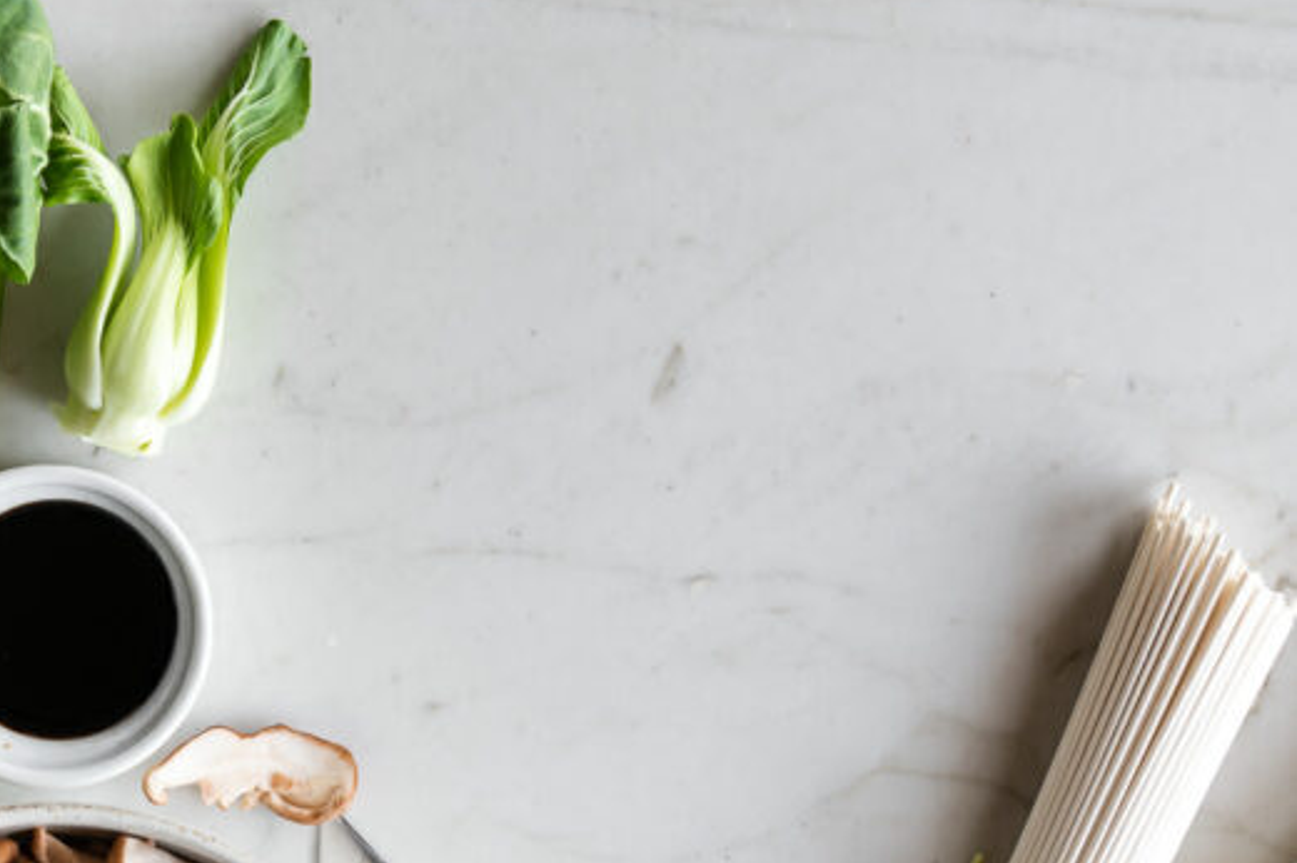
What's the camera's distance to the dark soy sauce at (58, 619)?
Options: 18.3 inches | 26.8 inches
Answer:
26.8 inches
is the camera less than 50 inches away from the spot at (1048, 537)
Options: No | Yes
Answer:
Yes
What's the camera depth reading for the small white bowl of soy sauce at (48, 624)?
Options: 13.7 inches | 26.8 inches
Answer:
26.8 inches
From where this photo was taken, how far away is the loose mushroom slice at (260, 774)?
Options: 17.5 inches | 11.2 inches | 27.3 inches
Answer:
27.3 inches
